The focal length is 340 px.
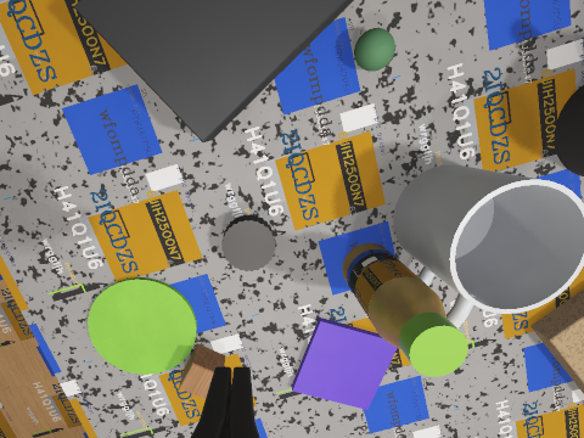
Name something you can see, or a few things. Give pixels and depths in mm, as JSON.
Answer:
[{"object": "bottle", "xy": [404, 310], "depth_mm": 197}, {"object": "mug", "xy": [498, 241], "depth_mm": 274}, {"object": "coaster", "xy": [142, 325], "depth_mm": 274}, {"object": "ball", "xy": [375, 49], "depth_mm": 222}, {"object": "tile", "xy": [343, 364], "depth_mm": 302}, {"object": "cap", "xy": [248, 242], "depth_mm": 252}]

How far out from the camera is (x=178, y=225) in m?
0.26

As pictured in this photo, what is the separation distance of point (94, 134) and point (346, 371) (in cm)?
28.1

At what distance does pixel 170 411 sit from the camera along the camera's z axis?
0.30 meters

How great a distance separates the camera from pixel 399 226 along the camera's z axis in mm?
269

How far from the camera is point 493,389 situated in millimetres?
334

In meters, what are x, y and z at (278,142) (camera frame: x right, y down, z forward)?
(-0.011, -0.056, 0.254)

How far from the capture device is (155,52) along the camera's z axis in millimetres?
183

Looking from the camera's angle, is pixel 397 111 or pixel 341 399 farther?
pixel 341 399

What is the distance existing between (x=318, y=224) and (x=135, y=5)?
185 mm

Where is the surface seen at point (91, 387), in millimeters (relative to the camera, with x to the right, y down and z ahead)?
(-178, 150, 288)

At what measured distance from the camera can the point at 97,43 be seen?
222 millimetres

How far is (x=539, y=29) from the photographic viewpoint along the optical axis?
0.26m

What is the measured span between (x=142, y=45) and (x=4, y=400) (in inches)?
58.55

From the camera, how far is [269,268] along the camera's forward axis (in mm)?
278

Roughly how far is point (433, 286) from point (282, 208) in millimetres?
145
